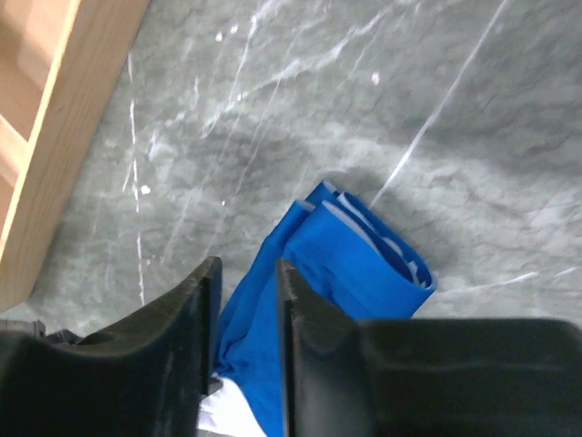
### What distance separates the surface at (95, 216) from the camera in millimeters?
315 millimetres

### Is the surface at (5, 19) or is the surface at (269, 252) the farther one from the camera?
the surface at (5, 19)

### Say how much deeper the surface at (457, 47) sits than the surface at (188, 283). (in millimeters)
69 millimetres

